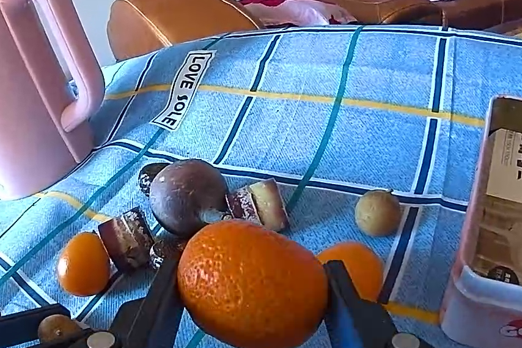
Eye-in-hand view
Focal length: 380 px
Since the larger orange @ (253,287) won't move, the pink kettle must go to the right in the image to meet it.
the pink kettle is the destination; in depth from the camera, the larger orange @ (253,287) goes farther
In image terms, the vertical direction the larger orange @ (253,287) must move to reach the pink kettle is up.
